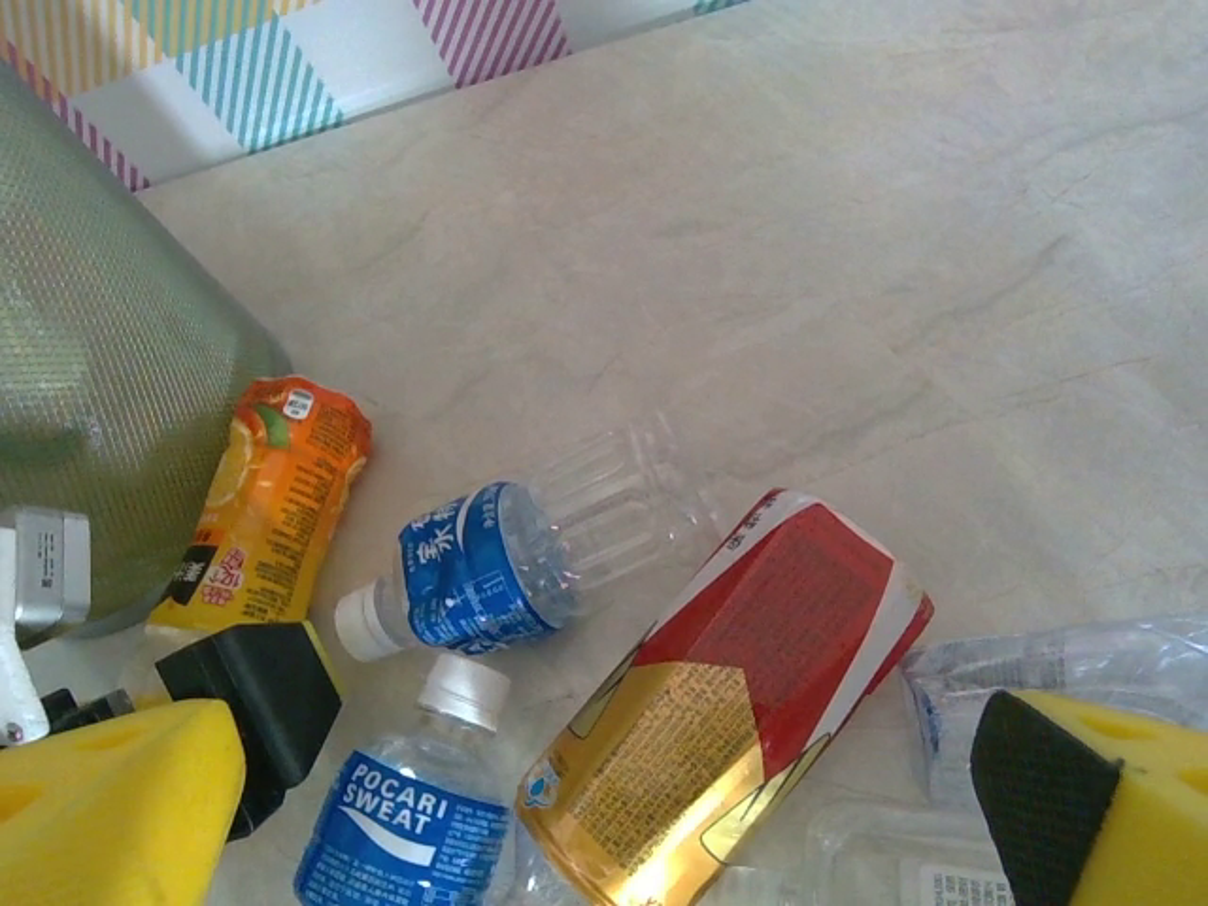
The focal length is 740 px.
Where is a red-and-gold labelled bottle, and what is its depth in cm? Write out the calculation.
Pixel: (727, 708)
Edge pixels: (639, 644), (799, 777)
Apparent size = sqrt((799 - 639)**2 + (777 - 644)**2) = 208 px
True size ~ 6.2 cm
Distance from the camera = focal length * true size / apparent size = 740 * 6.2 / 208 = 22.1 cm
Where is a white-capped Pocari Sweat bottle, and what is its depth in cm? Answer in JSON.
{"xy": [406, 831], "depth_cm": 23.7}
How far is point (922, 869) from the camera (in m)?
0.199
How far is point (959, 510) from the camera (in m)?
0.290
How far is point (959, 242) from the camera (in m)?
0.346
